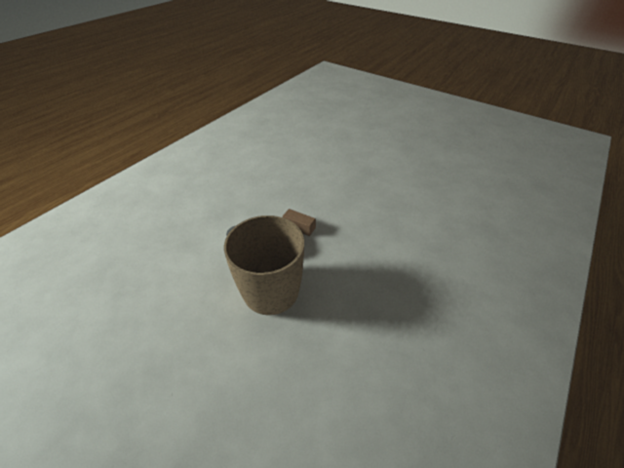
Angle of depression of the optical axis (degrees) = 46°
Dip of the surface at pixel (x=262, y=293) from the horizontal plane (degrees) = 86°
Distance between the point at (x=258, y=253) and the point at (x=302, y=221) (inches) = 3.9 in
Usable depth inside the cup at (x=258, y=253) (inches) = 3.9 in
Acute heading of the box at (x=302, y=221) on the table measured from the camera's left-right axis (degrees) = 28°
